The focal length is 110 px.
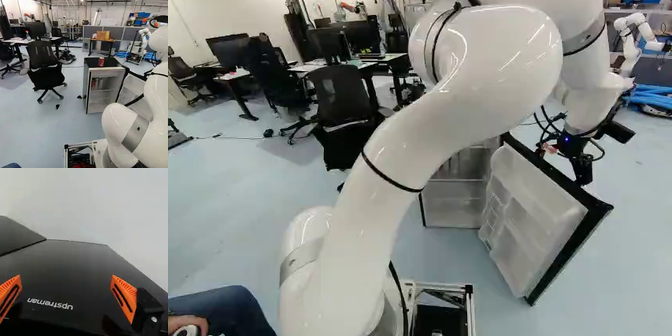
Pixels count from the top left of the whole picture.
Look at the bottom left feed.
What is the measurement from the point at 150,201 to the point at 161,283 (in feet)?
2.04

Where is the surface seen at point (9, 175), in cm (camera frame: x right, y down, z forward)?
(-56.1, -58.4, 79.6)

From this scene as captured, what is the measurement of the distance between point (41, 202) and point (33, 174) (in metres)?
0.20

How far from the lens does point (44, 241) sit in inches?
30.31

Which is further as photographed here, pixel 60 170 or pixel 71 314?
pixel 60 170

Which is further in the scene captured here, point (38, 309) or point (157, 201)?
point (157, 201)

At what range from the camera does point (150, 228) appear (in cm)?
89.5

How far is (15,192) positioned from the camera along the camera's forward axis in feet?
2.69

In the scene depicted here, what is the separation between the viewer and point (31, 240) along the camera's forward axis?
65.6 cm

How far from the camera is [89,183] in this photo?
822mm

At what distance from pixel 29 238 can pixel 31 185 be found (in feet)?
1.49

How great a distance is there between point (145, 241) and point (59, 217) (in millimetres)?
652

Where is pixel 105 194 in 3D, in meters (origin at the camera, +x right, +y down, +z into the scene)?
(0.147, -0.400, 0.840)

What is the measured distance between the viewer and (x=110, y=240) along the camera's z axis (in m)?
0.91

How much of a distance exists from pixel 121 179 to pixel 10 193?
2.694 feet

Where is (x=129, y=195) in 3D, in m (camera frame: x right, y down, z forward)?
(0.304, -0.386, 0.847)

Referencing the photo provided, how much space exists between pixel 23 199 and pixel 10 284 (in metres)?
0.91

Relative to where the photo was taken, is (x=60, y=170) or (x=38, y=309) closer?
(x=38, y=309)

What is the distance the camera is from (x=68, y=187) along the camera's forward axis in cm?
82.2

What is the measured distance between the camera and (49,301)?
171 millimetres

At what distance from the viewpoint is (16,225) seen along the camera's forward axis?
0.77 meters
